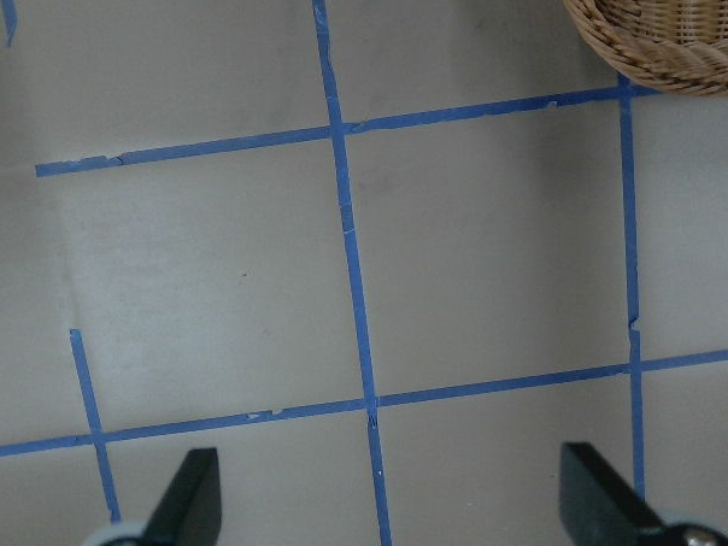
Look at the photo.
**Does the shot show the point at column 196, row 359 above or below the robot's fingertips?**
above

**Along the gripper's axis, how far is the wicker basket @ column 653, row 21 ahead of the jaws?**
approximately 296 millimetres

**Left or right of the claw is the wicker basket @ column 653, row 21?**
right

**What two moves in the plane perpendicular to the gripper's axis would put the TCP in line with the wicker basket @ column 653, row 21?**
224 millimetres right / 212 millimetres up

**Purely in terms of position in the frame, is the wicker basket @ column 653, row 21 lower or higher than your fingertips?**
higher

